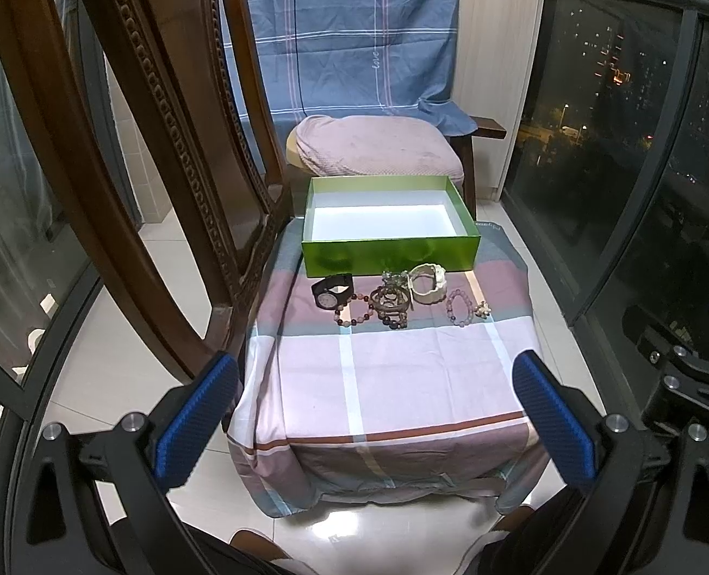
> what is distance of point (x=515, y=170) to the camera
1. 1353 mm 2. 337 mm 3. 676 mm
1
> What depth does the camera see point (x=547, y=410) at?
1. 82 mm 2. 25 mm 3. 45 mm 4. 13 mm
1
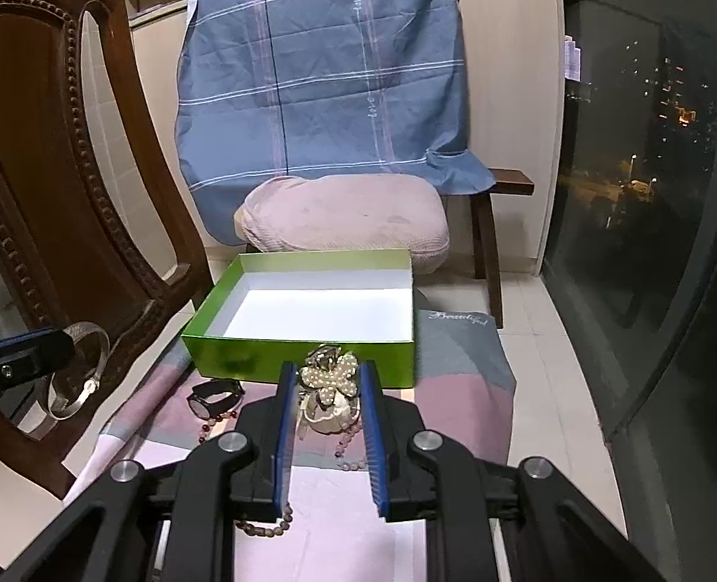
> what is distance of point (x=76, y=234) to the camera
1. 623 mm 2. 305 mm 3. 1273 mm
2
> What depth does the camera see point (x=266, y=95) at?
1. 2051 mm 2. 8257 mm 3. 4116 mm 4. 1022 mm
4
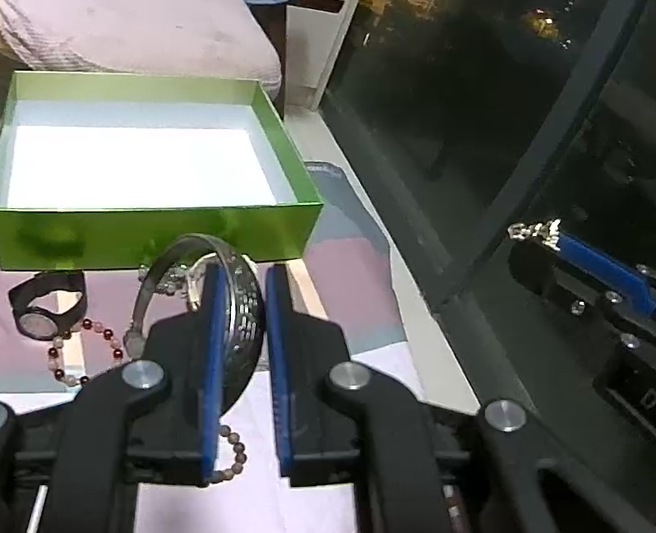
> what is distance of point (x=362, y=126) to the camera
1. 2810 mm 2. 1392 mm
2
> What depth does the camera see point (x=475, y=122) at?
1. 1027 mm 2. 1755 mm
1
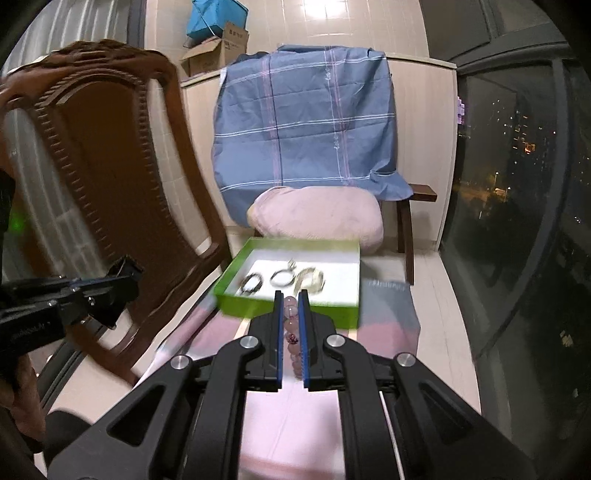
> what is distance of point (x=282, y=176) to the camera
1. 1094 mm 2. 1995 mm
1
> What depth does the camera see point (x=266, y=140) at?
1. 710 mm 2. 1092 mm
2
